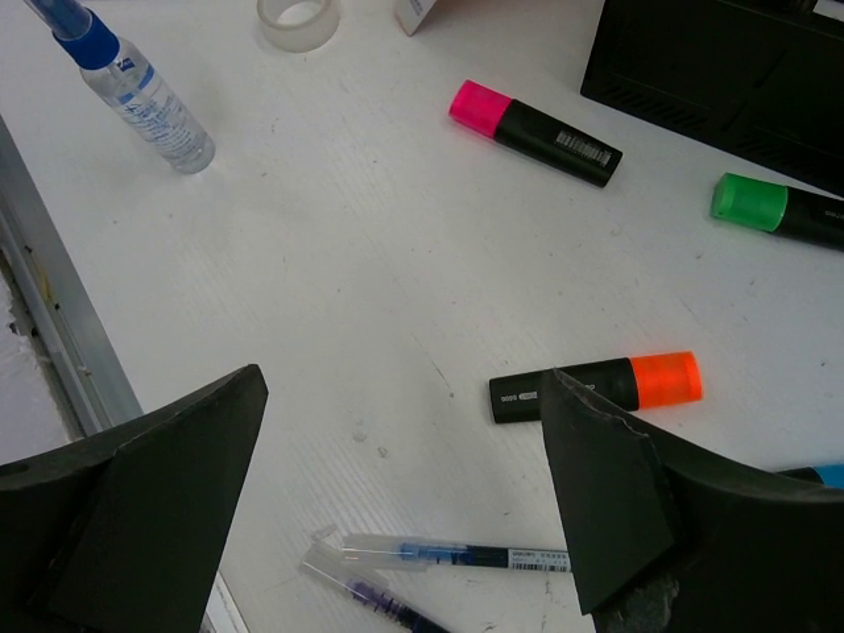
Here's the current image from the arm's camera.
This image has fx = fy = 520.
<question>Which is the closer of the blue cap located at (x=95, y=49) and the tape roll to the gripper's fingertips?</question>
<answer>The blue cap</answer>
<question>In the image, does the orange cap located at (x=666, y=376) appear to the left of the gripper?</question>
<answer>No</answer>
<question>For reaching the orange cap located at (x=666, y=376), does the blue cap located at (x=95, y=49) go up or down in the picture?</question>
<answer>Down</answer>
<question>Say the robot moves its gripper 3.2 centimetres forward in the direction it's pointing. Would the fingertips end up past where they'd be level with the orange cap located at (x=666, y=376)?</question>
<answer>No</answer>
